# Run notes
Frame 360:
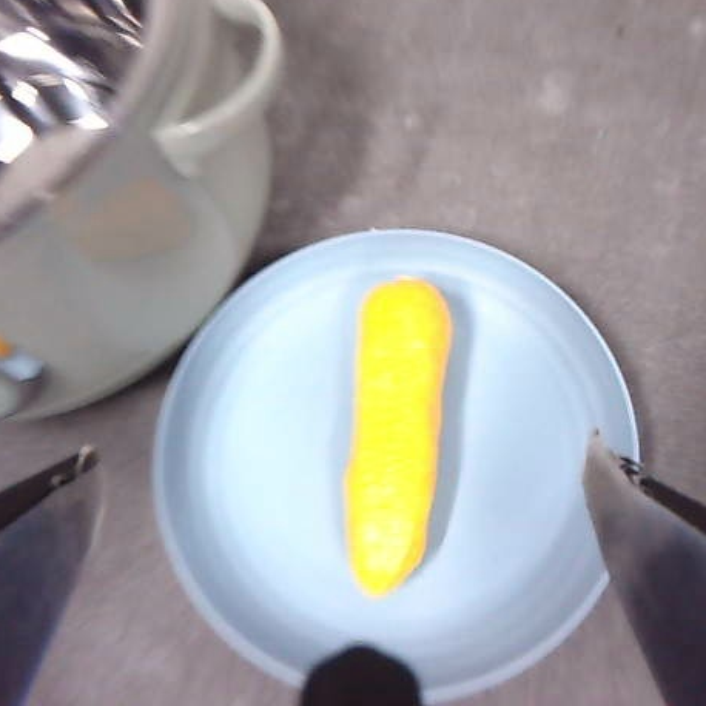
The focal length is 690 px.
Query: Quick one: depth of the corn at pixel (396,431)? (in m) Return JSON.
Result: {"estimate_m": 0.274}
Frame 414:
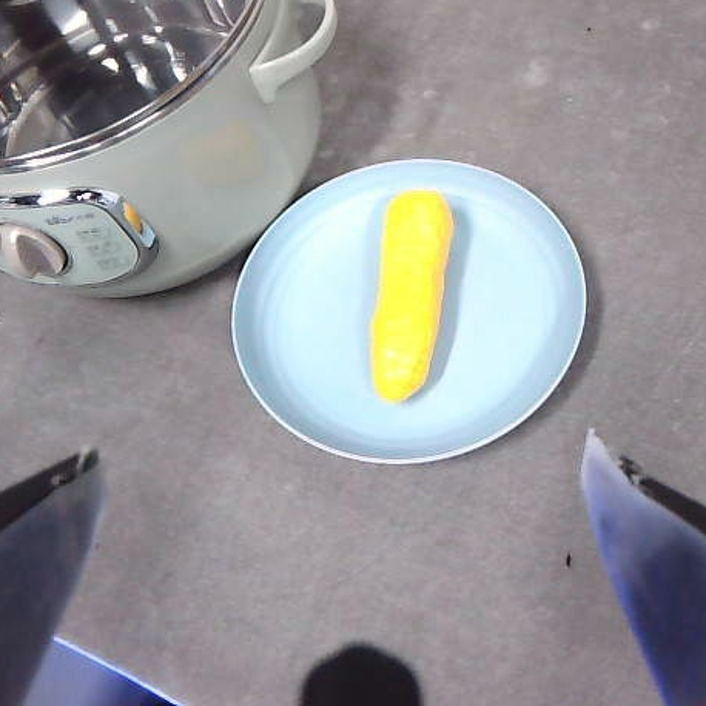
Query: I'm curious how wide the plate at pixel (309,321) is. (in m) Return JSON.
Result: {"estimate_m": 0.199}
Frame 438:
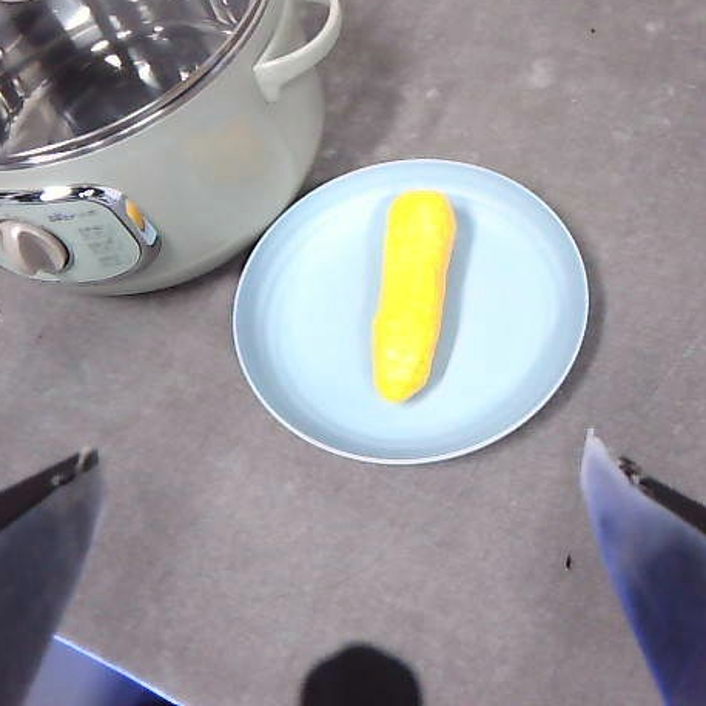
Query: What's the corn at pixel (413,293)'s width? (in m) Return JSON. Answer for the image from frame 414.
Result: {"estimate_m": 0.036}
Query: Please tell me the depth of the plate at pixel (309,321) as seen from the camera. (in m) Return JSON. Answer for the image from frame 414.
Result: {"estimate_m": 0.416}
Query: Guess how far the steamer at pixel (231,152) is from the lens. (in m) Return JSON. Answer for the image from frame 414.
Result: {"estimate_m": 0.377}
